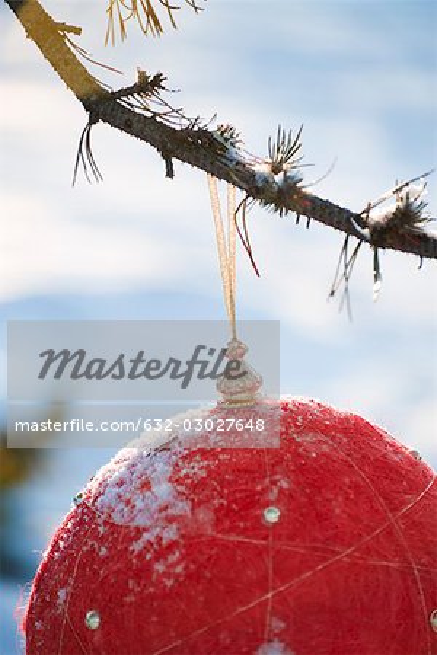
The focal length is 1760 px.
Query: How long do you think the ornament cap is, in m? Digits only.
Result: 0.019
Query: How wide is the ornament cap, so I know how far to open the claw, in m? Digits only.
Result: 0.012
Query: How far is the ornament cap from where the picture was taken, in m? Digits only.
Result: 0.486
